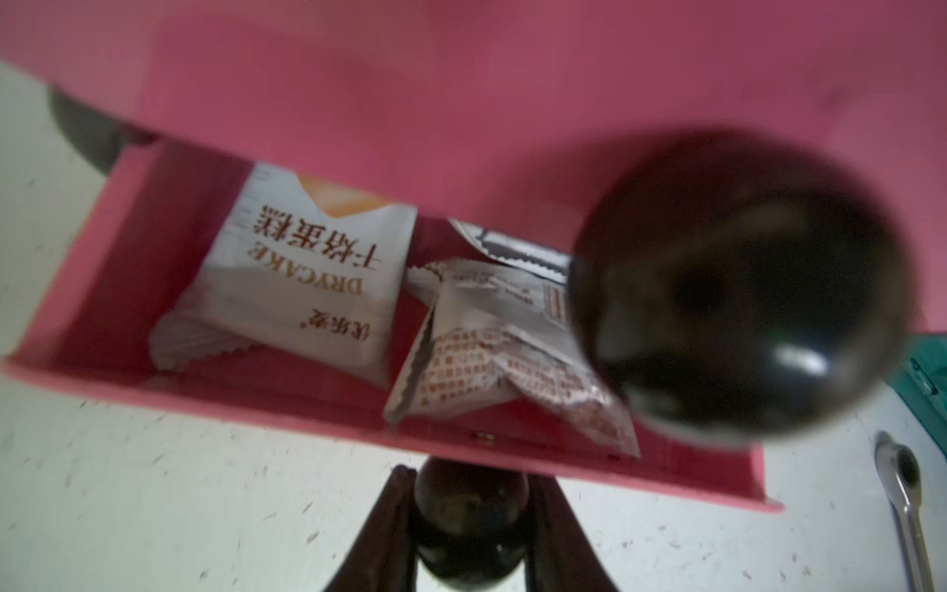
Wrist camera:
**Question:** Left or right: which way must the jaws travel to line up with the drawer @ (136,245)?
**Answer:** Left

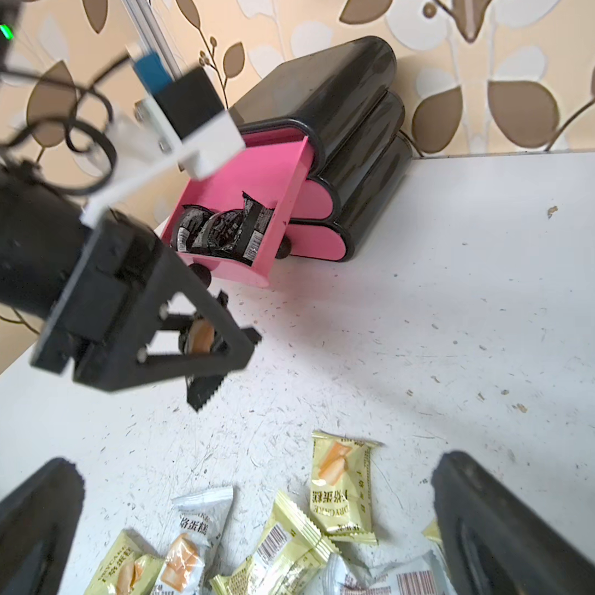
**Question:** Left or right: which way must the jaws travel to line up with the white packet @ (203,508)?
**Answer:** Left

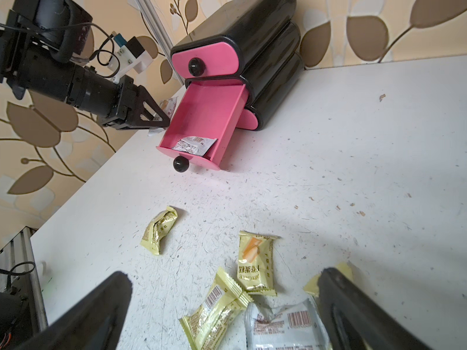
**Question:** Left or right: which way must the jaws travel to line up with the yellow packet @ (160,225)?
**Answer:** Left

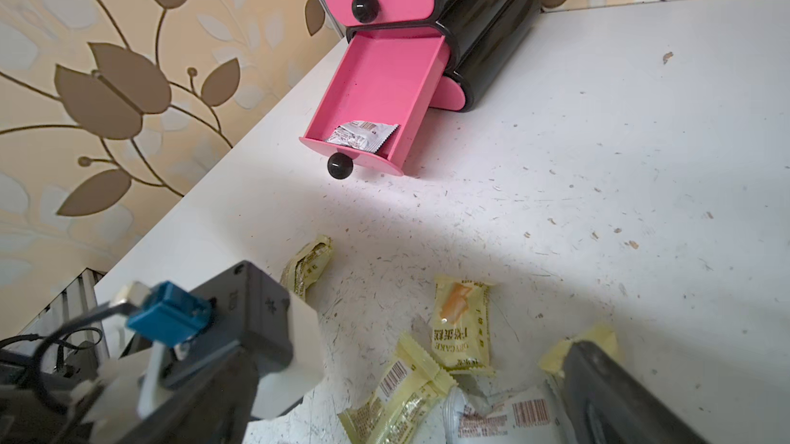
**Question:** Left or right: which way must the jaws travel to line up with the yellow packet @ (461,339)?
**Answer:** Right

